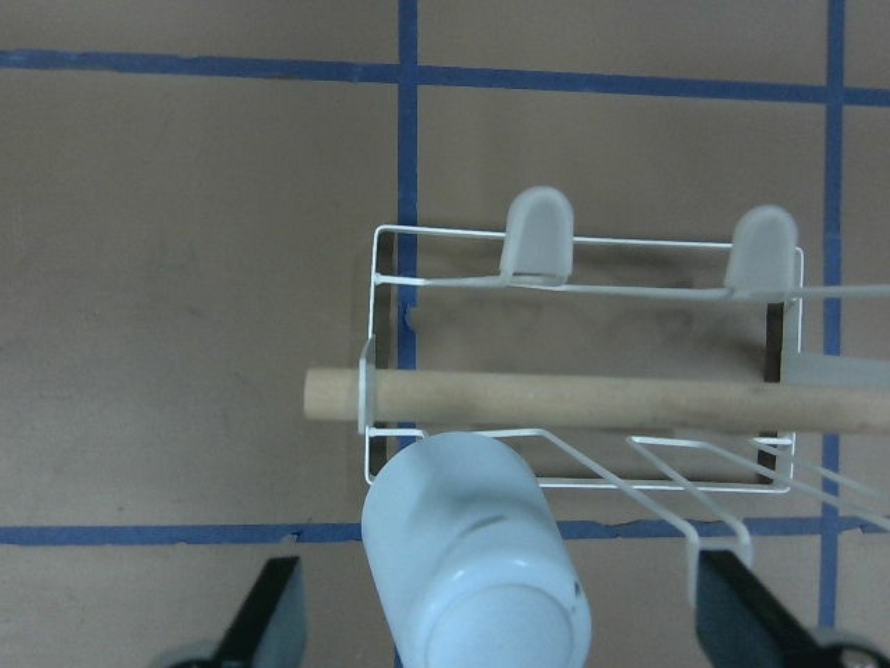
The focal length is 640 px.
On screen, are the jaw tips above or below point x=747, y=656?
above
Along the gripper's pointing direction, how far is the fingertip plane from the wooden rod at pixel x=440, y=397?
0.5 inches
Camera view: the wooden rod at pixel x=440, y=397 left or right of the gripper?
left
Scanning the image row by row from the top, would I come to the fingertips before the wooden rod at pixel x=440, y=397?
no
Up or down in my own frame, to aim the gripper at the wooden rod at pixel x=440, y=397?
up
